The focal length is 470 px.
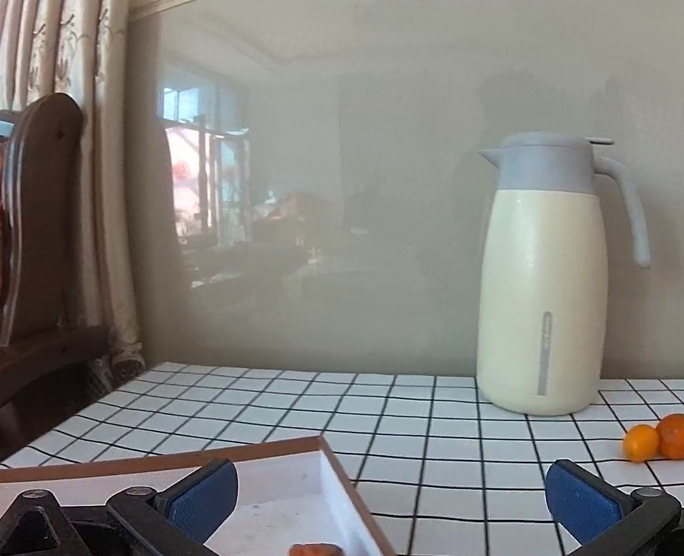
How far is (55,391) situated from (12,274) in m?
0.164

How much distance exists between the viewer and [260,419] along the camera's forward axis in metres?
0.448

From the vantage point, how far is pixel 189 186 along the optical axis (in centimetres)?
63.5

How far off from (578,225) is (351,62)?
1.140 feet

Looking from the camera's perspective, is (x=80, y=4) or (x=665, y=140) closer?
(x=665, y=140)

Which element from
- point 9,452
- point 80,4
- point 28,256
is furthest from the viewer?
point 80,4

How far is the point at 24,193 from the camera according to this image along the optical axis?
51.3 centimetres

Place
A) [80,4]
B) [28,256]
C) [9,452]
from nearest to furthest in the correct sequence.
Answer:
[9,452], [28,256], [80,4]

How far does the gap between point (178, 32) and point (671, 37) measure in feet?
2.242

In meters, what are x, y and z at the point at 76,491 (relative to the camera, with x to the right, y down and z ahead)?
(-0.185, 0.135, 0.260)

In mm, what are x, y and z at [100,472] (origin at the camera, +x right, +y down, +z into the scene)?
(-166, 121, 267)

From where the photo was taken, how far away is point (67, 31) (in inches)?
23.06

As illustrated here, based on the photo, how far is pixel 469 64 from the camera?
0.526m

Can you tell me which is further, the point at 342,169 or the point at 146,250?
the point at 146,250

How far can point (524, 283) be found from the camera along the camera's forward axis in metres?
0.411

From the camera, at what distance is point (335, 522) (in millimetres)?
272

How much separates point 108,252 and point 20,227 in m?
0.146

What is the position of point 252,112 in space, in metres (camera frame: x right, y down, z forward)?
(-0.122, -0.223, 0.602)

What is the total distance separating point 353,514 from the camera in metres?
0.233

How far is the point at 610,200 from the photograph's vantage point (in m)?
0.495

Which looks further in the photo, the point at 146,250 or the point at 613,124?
the point at 146,250

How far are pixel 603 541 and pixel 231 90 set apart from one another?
0.654 metres

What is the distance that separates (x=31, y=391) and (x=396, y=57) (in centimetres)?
60.7
